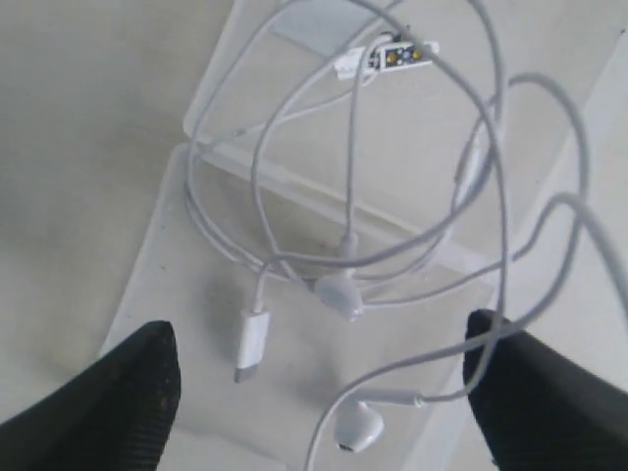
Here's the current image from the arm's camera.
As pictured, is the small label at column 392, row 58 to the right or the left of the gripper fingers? Right
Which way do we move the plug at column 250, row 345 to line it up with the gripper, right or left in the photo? Right
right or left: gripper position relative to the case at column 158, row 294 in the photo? Right
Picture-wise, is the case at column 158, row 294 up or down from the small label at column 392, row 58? Down
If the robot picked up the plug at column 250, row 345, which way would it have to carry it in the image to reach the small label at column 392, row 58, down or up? Up
